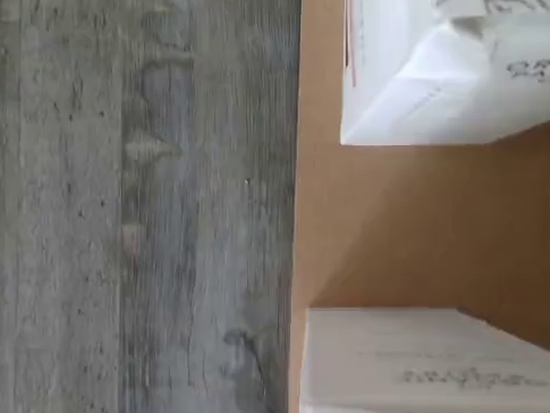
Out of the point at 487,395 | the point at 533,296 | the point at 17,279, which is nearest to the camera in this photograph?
the point at 487,395

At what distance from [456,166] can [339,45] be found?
0.074 meters

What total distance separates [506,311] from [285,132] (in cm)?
15.0

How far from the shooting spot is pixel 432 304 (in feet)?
0.989

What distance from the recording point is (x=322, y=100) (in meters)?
0.306

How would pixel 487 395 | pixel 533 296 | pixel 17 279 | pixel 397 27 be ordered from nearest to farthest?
pixel 487 395
pixel 397 27
pixel 533 296
pixel 17 279

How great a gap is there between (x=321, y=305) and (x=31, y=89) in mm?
199

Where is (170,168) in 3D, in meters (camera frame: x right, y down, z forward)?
(-0.057, -0.021, 0.373)

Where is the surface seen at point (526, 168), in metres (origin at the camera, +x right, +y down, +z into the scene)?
(0.110, -0.017, 0.302)

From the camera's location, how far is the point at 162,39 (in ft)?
1.231

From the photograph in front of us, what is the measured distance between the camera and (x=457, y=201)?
30.2cm

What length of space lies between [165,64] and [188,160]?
0.176 ft

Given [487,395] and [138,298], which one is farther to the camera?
[138,298]

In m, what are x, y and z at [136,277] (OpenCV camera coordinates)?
(-0.075, 0.039, 0.371)

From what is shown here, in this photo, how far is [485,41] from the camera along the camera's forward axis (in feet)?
0.413

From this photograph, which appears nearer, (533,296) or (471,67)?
(471,67)

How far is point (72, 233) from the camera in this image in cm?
37.1

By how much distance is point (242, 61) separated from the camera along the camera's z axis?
376 mm

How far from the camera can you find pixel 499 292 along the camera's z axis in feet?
0.988

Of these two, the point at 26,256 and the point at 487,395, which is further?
the point at 26,256

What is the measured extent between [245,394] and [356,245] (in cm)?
12.1

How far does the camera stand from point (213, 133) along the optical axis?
375mm
